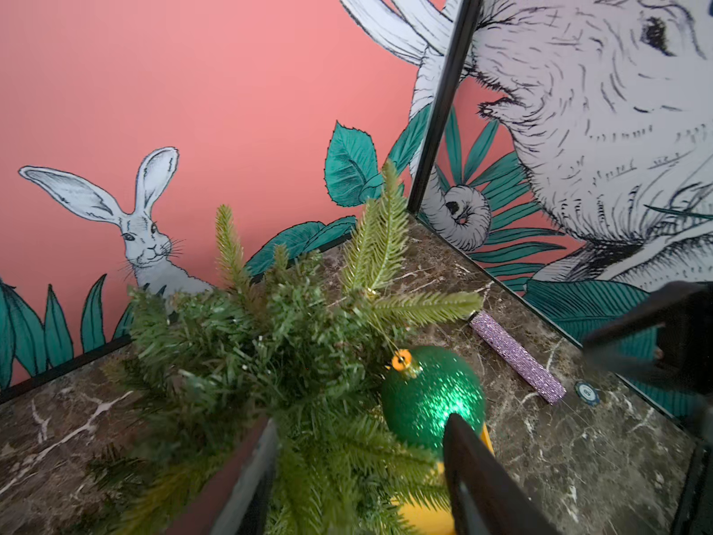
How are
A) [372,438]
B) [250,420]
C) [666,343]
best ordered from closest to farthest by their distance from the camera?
[250,420], [372,438], [666,343]

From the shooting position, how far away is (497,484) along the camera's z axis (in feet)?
0.217

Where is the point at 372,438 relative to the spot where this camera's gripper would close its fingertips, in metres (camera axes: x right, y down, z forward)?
(0.008, 0.038, 0.068)

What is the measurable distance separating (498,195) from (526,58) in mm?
261

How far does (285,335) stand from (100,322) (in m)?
0.545

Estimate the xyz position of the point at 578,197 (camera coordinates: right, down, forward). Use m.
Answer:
(0.435, -0.128, 0.581)

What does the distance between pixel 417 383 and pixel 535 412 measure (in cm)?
49.3

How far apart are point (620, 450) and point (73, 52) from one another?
0.918 meters

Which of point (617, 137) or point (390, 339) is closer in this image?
point (390, 339)

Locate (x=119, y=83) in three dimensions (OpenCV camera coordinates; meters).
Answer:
(-0.290, -0.211, 0.364)

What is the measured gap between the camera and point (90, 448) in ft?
1.383

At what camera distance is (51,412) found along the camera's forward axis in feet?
1.458

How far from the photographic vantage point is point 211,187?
1.674ft

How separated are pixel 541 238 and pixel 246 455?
2.443 ft

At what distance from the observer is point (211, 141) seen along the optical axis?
1.530 feet

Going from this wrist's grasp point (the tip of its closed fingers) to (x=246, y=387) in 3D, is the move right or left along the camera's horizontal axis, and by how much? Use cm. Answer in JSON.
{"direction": "left", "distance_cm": 5.5}

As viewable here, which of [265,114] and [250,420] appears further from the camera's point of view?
[265,114]

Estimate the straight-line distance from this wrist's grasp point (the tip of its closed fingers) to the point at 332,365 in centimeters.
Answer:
6.0

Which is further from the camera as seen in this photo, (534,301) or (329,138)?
(534,301)

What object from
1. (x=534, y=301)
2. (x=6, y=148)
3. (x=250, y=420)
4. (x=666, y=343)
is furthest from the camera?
(x=534, y=301)

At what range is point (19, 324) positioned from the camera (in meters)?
0.444

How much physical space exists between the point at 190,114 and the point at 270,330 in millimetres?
407

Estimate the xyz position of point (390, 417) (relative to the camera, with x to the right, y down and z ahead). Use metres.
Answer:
(0.018, 0.076, 0.165)

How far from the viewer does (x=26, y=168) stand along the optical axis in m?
0.356

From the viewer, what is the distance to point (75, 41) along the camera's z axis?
0.321 meters

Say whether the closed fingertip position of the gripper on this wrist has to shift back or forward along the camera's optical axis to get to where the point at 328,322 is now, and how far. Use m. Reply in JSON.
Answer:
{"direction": "forward", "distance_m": 0.069}

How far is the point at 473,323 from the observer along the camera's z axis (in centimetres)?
60.2
